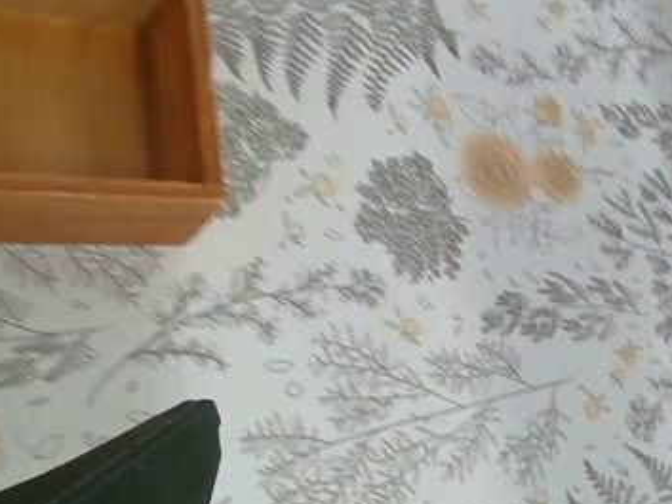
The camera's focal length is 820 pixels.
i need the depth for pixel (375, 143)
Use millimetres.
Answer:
381 millimeters
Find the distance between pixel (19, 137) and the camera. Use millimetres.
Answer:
310 millimeters
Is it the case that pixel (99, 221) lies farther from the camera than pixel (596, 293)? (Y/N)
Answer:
N
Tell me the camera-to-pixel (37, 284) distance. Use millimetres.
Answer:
300 millimeters
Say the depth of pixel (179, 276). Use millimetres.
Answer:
322 millimeters
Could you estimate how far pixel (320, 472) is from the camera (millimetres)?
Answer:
320 millimeters
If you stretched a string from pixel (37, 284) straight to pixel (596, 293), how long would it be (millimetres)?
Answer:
263 millimeters
